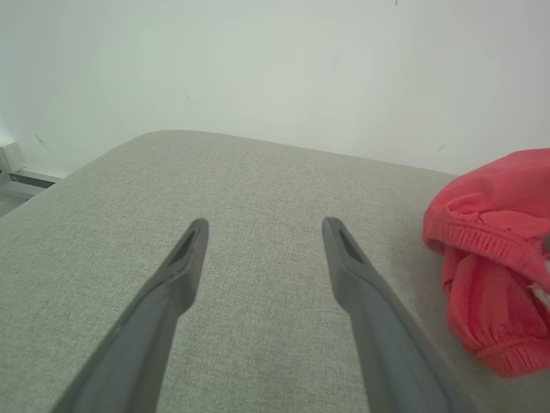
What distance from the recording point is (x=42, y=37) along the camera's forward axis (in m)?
0.619

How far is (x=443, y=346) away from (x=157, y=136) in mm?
485

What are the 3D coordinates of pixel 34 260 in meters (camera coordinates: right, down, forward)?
(-0.208, 0.046, 0.223)

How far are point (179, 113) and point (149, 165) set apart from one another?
34.4cm

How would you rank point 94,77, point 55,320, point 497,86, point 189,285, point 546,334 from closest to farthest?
1. point 189,285
2. point 546,334
3. point 55,320
4. point 497,86
5. point 94,77

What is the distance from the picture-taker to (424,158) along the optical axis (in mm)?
652

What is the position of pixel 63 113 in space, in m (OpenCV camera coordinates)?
(-0.559, -0.246, 0.706)

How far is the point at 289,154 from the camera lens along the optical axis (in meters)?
0.450

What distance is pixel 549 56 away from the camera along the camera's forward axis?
20.85 inches

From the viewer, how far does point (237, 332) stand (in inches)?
7.63

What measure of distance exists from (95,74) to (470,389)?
2.796 feet

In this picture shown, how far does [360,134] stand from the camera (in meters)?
0.644

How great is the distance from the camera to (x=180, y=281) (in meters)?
0.081

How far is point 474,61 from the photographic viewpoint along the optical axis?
0.551 meters

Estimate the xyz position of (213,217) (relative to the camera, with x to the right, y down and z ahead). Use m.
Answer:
(-0.063, 0.011, 0.285)

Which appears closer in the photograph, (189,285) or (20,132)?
(189,285)

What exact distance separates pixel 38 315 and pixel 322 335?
20.7 cm

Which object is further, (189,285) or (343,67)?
(343,67)

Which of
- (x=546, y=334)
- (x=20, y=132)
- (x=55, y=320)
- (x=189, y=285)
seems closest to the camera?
(x=189, y=285)

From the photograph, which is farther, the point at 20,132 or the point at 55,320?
the point at 20,132

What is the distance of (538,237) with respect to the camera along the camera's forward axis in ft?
0.545

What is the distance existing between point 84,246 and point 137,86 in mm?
544

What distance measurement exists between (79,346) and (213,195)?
188mm
